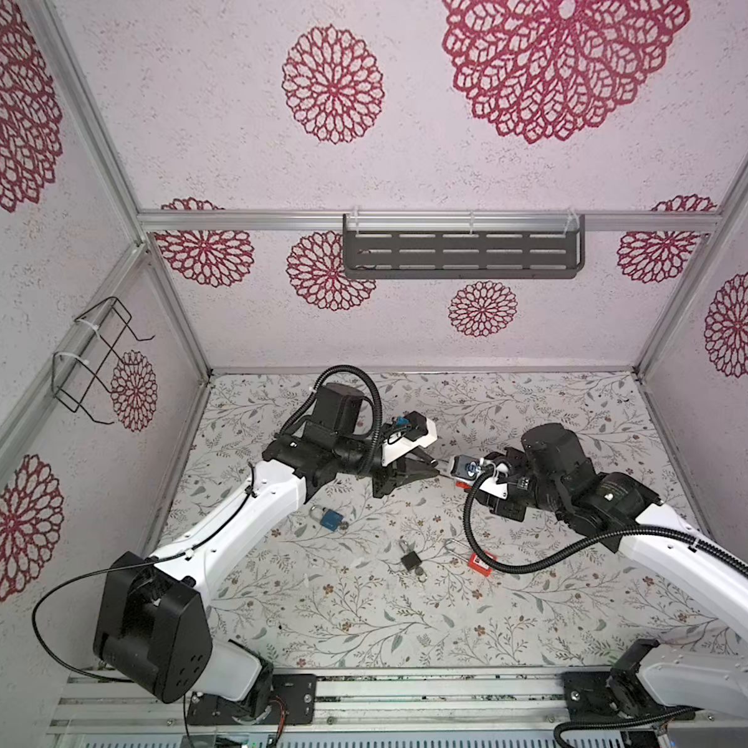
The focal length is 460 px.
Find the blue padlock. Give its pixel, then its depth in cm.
(331, 520), 95.7 cm
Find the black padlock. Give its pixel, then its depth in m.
(411, 559), 0.907 m
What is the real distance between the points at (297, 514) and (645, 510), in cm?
67.8
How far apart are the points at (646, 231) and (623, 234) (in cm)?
4.7
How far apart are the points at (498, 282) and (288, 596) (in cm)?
81.4
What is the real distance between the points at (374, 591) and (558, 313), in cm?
78.6
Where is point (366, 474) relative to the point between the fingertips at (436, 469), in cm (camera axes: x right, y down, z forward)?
-10.7, 0.1, -6.0
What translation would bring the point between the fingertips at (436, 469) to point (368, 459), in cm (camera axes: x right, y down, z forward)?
-10.3, -2.2, -7.3
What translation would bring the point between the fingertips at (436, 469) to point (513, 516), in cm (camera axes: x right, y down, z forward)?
11.1, 6.4, -5.7
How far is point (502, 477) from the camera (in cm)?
64.2
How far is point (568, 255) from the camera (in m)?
0.950
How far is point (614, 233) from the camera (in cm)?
99.2
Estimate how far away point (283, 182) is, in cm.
89.7
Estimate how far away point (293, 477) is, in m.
0.553
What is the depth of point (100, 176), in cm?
85.0
